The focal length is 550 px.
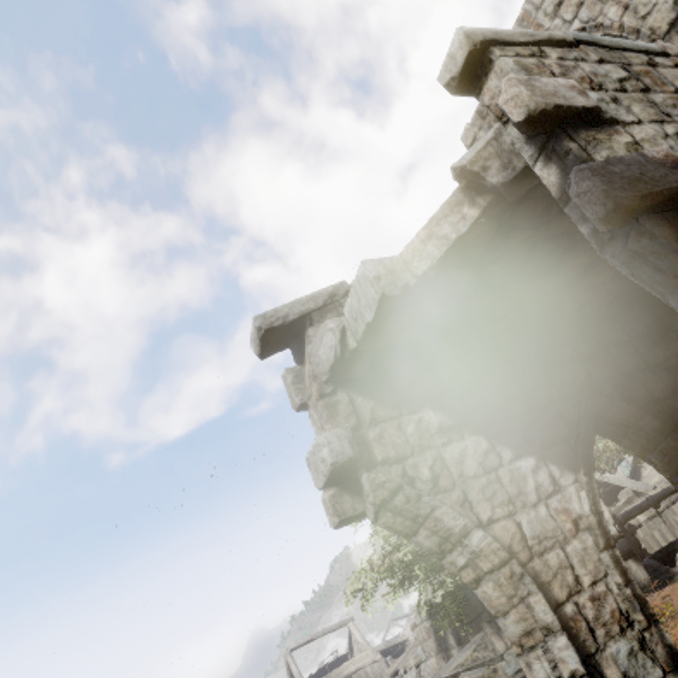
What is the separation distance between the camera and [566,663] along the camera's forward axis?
4.59 meters

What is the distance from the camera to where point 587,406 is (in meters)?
6.06

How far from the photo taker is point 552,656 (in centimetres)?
461

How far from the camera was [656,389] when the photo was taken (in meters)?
6.54

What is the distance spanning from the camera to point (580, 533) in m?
5.28

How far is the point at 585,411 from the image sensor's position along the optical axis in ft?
19.7

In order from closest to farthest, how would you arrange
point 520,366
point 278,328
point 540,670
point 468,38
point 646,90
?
1. point 468,38
2. point 646,90
3. point 540,670
4. point 278,328
5. point 520,366

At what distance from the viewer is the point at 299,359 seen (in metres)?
6.05

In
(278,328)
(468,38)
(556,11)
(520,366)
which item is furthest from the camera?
(556,11)

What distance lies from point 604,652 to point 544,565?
2.58 ft

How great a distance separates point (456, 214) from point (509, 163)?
68 centimetres

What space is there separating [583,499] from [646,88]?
3900 mm

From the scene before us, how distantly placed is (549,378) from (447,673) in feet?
24.1

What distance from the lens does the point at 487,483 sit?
212 inches

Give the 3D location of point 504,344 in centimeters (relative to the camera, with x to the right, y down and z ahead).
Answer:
(198, 5, 643)

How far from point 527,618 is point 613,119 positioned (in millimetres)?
4088

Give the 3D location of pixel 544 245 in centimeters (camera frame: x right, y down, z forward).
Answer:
(196, -89, 499)

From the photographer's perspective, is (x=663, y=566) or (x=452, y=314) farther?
(x=663, y=566)

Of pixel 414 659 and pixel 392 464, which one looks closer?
pixel 392 464

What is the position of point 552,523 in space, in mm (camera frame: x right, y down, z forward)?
(2056, 1748, 5283)

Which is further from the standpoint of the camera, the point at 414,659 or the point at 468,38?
the point at 414,659

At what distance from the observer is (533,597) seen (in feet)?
15.8

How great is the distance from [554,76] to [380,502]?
3837 mm
